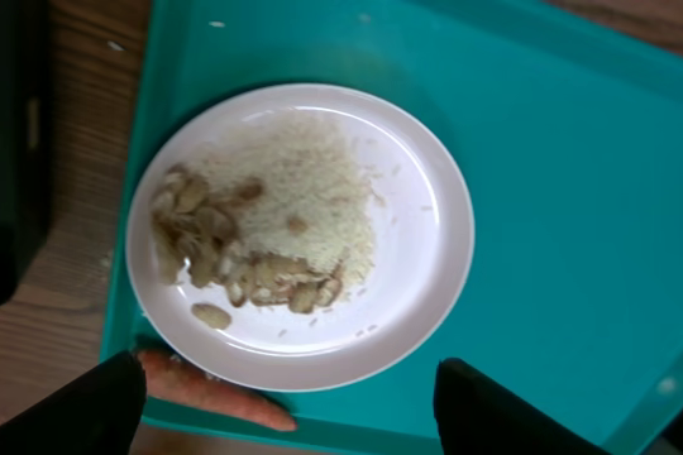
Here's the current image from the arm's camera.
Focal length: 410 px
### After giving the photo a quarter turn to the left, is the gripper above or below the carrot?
above

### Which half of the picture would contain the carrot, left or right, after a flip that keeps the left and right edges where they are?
left

